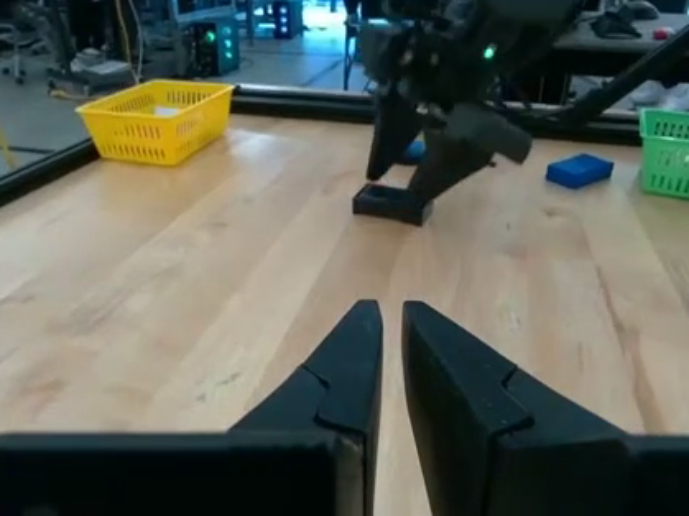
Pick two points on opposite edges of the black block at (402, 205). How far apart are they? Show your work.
Physical span ≈ 6.5 cm
Opposite edges: (354, 197), (430, 211)
Span in pixels = √((430 − 354)² + (211 − 197)²) = 77 px
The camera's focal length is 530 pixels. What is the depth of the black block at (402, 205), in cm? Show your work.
Depth = focal length × physical span ÷ span in pixels = 530 × 6.5 ÷ 77 = 44.7 cm
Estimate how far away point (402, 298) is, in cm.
34.1
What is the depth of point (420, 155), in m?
0.553
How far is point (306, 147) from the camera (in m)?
0.608
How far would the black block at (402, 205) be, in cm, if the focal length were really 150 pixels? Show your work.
Depth = focal length × physical span ÷ span in pixels = 150 × 6.5 ÷ 77 = 12.7 cm
